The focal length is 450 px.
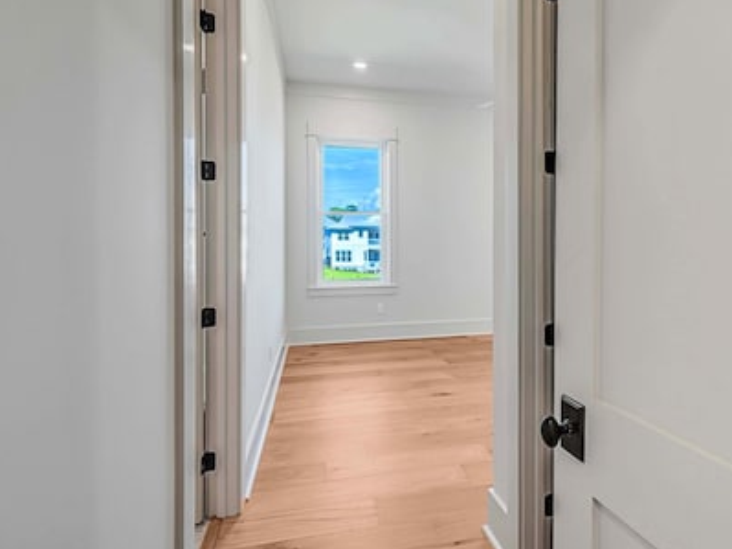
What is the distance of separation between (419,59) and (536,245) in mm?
3064

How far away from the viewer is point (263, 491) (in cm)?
230

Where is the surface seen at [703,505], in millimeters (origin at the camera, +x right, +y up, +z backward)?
(442, -300, -564)

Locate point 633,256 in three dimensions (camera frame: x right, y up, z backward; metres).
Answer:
(0.43, 0.03, -0.67)

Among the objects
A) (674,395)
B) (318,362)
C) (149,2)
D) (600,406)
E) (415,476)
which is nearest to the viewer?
(674,395)

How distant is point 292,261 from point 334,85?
6.35ft

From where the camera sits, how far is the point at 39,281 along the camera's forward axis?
2.07 ft

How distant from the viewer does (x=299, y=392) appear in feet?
12.0

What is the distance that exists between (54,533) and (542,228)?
1.38 meters

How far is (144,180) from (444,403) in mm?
2817

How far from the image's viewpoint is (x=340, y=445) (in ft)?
9.01

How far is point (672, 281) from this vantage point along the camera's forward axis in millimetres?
607

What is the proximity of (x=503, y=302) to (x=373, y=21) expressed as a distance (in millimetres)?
2538

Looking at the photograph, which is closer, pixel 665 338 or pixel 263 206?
pixel 665 338

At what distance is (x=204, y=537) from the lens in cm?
196

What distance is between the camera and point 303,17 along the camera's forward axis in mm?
3229

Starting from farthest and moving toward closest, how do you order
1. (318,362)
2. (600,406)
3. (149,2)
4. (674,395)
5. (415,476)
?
(318,362), (415,476), (149,2), (600,406), (674,395)

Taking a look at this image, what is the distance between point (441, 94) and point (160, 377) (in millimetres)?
4693

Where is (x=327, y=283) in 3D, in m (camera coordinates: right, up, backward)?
(-0.38, -0.08, -5.10)

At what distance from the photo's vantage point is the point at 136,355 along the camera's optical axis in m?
0.91

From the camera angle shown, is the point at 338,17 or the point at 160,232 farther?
the point at 338,17

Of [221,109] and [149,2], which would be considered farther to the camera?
[221,109]

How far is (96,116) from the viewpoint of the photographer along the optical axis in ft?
2.40
